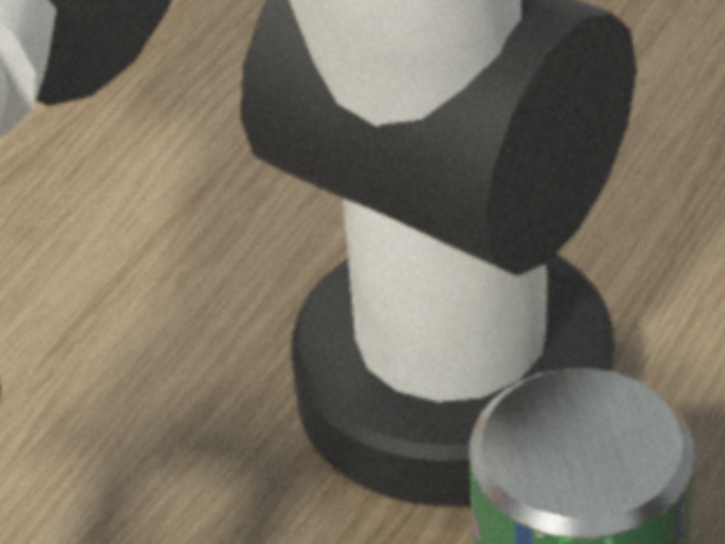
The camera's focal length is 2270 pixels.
Compute the depth of the point at <636, 394> in camera coordinates.
=> 76.5 centimeters
Is the point at <366, 374> nearer to the point the photo was taken from than the point at <584, 511>?
=> no
Could you estimate how far the point at <189, 538> is from the camera?
=> 87.5 centimeters
I'd like the distance from the camera to the can at <582, 542>.
=> 73.0 centimeters
